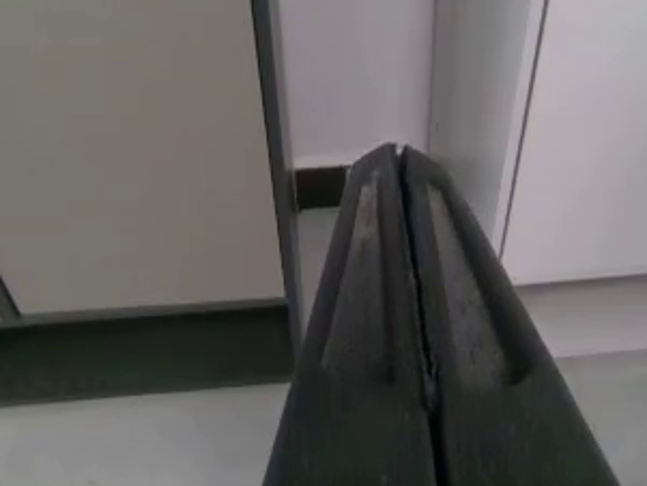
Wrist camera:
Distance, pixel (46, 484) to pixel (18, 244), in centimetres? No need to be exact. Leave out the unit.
25
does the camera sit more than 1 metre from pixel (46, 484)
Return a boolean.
false
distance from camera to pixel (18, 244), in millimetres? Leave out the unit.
552
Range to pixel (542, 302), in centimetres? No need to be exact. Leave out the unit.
75
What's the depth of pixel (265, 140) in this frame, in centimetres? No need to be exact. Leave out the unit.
50
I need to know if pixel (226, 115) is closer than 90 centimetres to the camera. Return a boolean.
true
